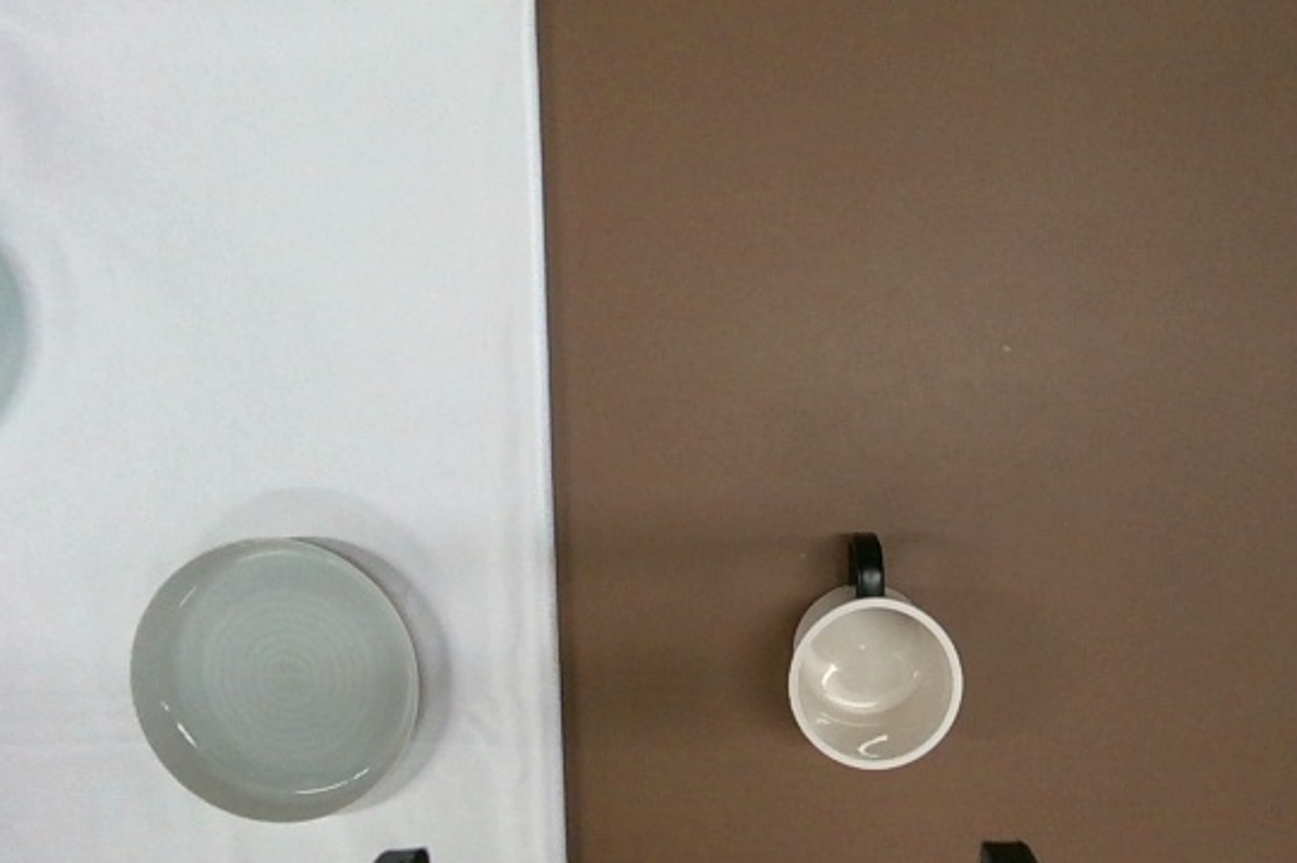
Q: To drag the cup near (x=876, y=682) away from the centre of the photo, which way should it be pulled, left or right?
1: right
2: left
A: 1
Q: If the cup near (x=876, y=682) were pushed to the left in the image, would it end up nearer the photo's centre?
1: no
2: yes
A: 2
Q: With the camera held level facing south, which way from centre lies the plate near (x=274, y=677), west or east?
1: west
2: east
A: 2
